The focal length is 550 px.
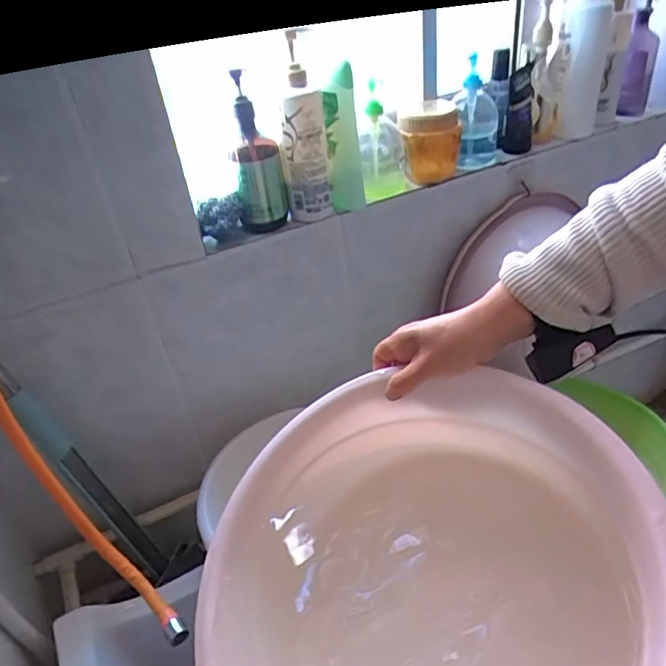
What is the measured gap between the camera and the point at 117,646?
0.729 m

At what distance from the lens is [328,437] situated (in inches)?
20.91

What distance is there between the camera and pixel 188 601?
77.6 cm

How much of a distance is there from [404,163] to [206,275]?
351mm

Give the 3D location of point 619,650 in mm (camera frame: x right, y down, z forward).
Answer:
(223, 248, 426)

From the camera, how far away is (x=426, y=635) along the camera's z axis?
0.474m

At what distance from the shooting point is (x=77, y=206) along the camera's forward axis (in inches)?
27.48

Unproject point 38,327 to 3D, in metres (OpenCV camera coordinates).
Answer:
(-0.376, -0.007, 0.697)

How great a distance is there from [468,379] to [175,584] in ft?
1.845

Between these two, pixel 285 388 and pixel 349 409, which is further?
pixel 285 388

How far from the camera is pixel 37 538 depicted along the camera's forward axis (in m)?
0.856

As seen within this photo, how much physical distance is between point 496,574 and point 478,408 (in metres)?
0.158

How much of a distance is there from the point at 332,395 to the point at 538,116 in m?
0.698

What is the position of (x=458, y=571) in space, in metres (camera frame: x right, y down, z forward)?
(0.118, 0.225, 0.515)

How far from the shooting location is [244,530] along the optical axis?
0.503 metres

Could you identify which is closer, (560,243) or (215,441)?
(560,243)

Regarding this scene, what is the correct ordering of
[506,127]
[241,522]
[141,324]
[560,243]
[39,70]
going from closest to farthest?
[560,243] < [241,522] < [39,70] < [141,324] < [506,127]

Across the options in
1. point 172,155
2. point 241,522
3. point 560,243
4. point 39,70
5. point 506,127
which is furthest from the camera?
point 506,127

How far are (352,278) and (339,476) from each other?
405 mm

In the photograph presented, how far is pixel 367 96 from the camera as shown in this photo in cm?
78.9

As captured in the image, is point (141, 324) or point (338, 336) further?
point (338, 336)

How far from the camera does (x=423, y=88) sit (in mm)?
878

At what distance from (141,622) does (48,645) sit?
118 mm
